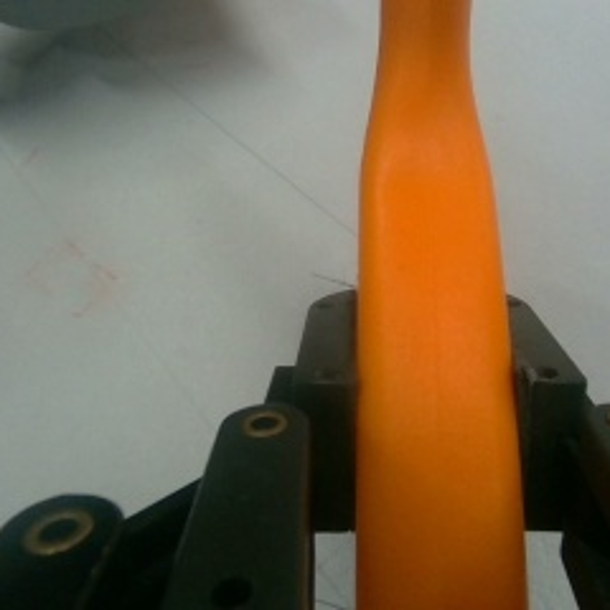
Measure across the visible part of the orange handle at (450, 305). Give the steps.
Real size ≈ 2.2 cm
Endpoints: (359, 305), (504, 305)
Size in pixels = 504 - 359 = 145 px
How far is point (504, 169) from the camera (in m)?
0.23
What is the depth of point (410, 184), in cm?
9.2
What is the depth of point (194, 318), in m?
0.23
